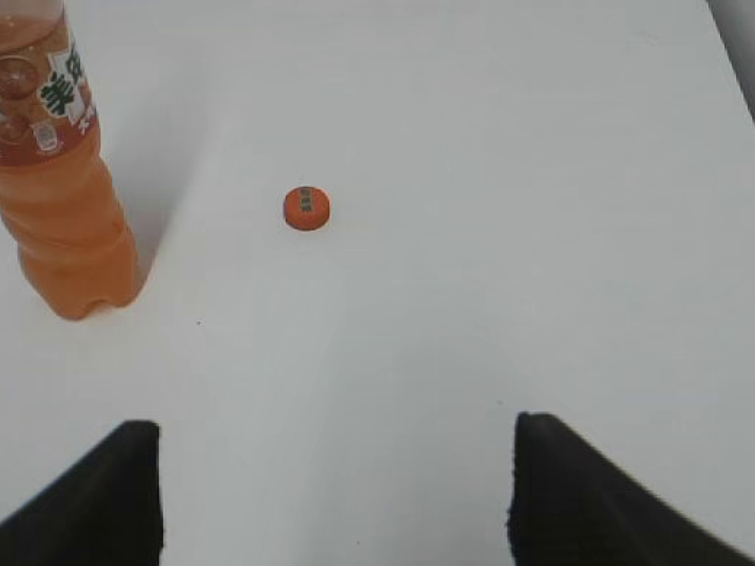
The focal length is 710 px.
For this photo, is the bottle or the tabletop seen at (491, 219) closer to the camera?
the bottle
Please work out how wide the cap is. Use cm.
3.0 cm
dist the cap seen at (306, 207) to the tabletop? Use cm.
12.4 cm
